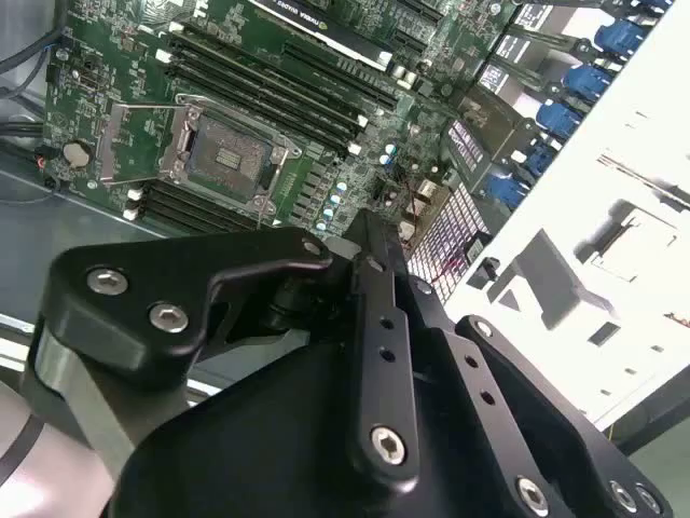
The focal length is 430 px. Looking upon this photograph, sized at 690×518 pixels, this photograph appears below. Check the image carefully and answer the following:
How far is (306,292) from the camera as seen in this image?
0.358ft

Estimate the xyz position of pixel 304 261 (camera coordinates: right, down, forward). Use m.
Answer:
(-0.010, 0.001, 0.105)

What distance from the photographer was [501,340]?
0.114 m

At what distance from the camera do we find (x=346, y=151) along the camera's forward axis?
330mm

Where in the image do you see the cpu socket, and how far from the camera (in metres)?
(221,155), 0.344 metres

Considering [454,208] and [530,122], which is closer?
[530,122]

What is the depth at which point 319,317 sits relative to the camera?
0.376ft

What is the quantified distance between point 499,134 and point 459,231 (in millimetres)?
70

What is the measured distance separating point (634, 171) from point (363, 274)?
0.345 meters

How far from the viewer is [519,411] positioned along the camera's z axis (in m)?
0.100

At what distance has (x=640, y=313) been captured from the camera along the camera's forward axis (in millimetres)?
438

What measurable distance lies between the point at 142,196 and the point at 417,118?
231mm

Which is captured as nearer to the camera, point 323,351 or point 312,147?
point 323,351

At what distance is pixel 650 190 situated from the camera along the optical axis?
36.0 cm

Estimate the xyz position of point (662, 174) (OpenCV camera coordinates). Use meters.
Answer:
(0.267, -0.069, 0.352)

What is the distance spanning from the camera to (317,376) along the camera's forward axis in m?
0.081

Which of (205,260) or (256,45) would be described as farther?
(256,45)

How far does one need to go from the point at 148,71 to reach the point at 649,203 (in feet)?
1.389
